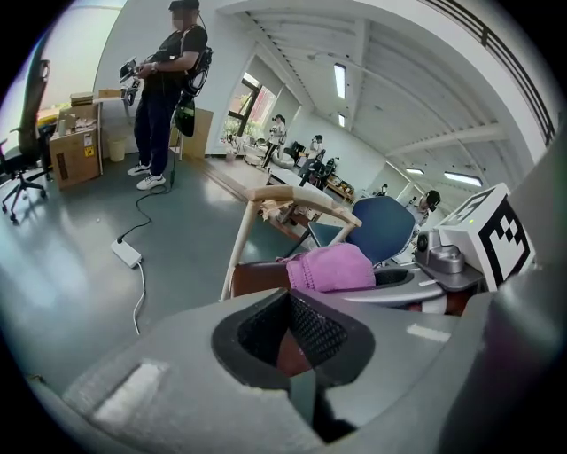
Question: Measure how far the cloth @ (330, 267) and the chair seat @ (256, 276) are from each other. Report lengths in centimetres. Reply in plain English.
Answer: The segment joining the cloth @ (330, 267) and the chair seat @ (256, 276) has a length of 32.2 cm.

Question: I need the depth offset of the chair seat @ (256, 276) relative to the cloth @ (330, 267), please. Report lengths in centimetres. Reply in plain English.
Answer: The front-to-back separation from the cloth @ (330, 267) back to the chair seat @ (256, 276) is 26.9 cm.

Question: Straight-line distance, the spot at pixel (236, 144) to the spot at pixel (268, 240)? Report lengths in centimetres. Reply in plain English.
Answer: The segment joining the spot at pixel (236, 144) and the spot at pixel (268, 240) has a length of 304.0 cm.

